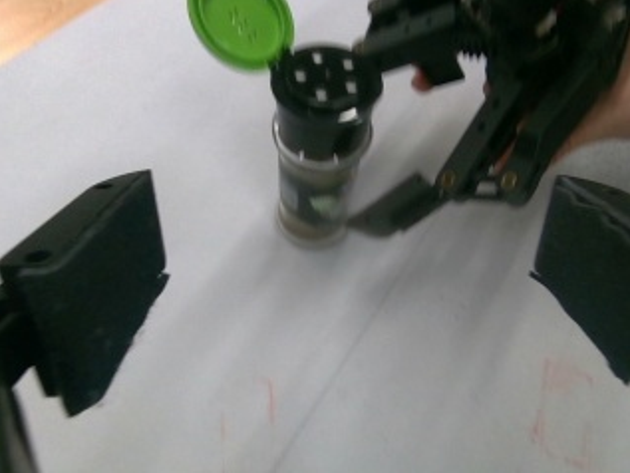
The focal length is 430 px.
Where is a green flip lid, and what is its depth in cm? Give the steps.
Position in the image: (243, 24)
Opposite edges: (197, 32), (293, 32)
Size in the image = 293 - 197 = 96 px
Actual size ~ 3.6 cm
Depth = focal length * actual size / size in the image = 430 * 3.6 / 96 = 16.1 cm
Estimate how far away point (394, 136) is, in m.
0.281
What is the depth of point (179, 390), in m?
0.200
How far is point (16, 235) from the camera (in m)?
0.230
